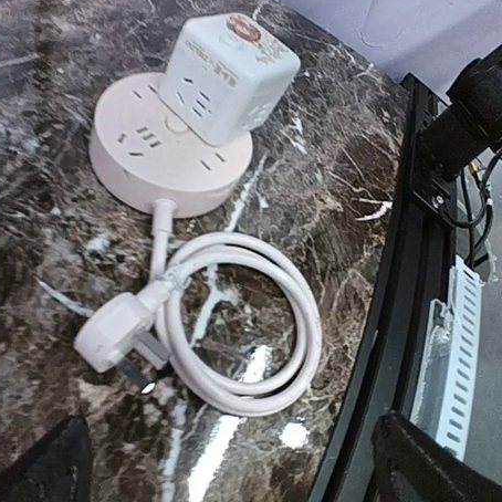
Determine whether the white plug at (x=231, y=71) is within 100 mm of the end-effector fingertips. no
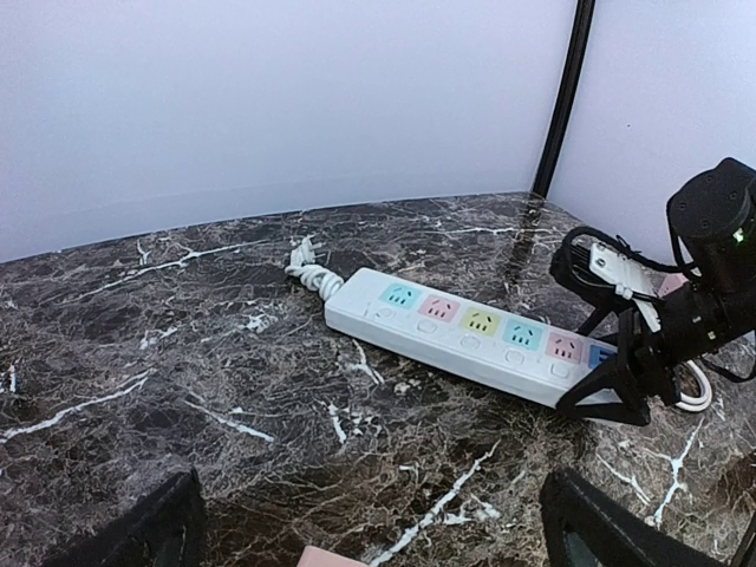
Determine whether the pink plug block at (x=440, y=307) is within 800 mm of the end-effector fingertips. yes
